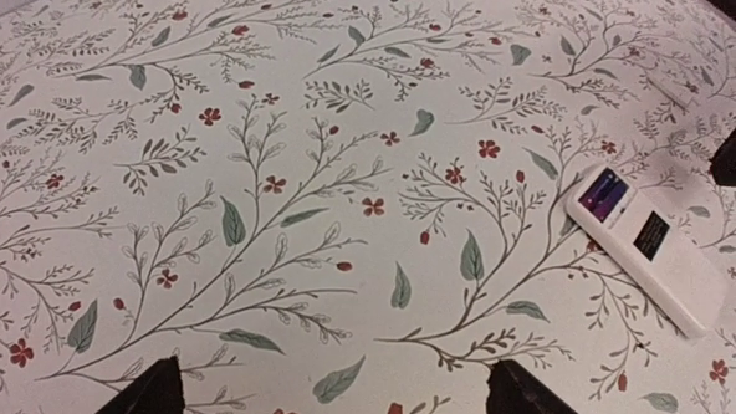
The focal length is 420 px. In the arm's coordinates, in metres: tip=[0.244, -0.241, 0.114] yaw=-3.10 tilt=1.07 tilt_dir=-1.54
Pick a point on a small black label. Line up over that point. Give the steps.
Small black label: pixel (654, 231)
Going straight down, the gripper lands at: (333, 412)
Gap right in the picture ~ 0.206 m
Gap up in the picture ~ 0.084 m
Picture right, in the arm's axes = (cos(yaw), sin(yaw)) = (cos(-3.10), sin(-3.10)) = (-0.999, -0.042)
Picture up, in the arm's axes = (-sin(yaw), cos(yaw)) = (0.042, -0.999)
Move = gap right * picture right + gap up * picture up = 0.206 * (-0.999, -0.042) + 0.084 * (0.042, -0.999) = (-0.202, -0.093) m
Goal = tip + move = (0.244, -0.241) + (-0.202, -0.093) = (0.042, -0.334) m
Distance to move = sqrt((-0.202)**2 + (-0.093)**2) = 0.222 m
Lined up already (within 0.02 m)? 0.222 >= 0.02, so no
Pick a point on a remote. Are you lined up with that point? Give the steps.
Remote: pixel (621, 219)
Going straight down, the gripper lands at: (333, 412)
Gap right in the picture ~ 0.181 m
Gap up in the picture ~ 0.096 m
Picture right, in the arm's axes = (cos(yaw), sin(yaw)) = (cos(-3.10), sin(-3.10)) = (-0.999, -0.042)
Picture up, in the arm's axes = (-sin(yaw), cos(yaw)) = (0.042, -0.999)
Move = gap right * picture right + gap up * picture up = 0.181 * (-0.999, -0.042) + 0.096 * (0.042, -0.999) = (-0.177, -0.104) m
Goal = tip + move = (0.244, -0.241) + (-0.177, -0.104) = (0.067, -0.345) m
Distance to move = sqrt((-0.177)**2 + (-0.104)**2) = 0.205 m
Lined up (within 0.02 m)? 0.205 >= 0.02, so no
